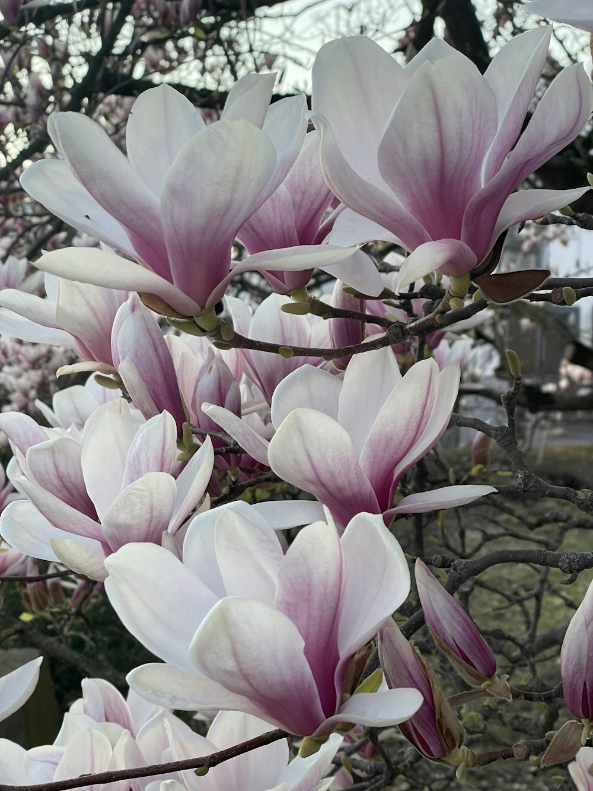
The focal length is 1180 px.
Edge to edge, the flower bud seen at (434,707) spans 22 mm.
The brown bud husk seen at (442,716) has a depth from the camera of 468 mm.
Seen from the camera, the magnolia flower seen at (171,195) lies at a depth of 427 mm.
